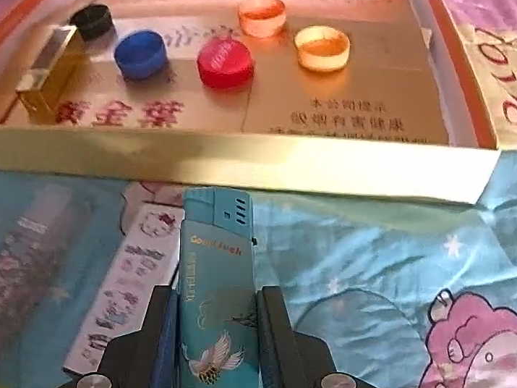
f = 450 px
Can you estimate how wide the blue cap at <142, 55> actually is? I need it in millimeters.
Approximately 30 mm.

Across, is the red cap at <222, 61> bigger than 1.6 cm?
yes

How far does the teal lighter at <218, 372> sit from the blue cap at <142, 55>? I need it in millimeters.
Around 191 mm, point to point.

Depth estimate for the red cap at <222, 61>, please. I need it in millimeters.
Roughly 233 mm from the viewpoint.

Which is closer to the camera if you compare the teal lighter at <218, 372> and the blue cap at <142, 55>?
It's the teal lighter.

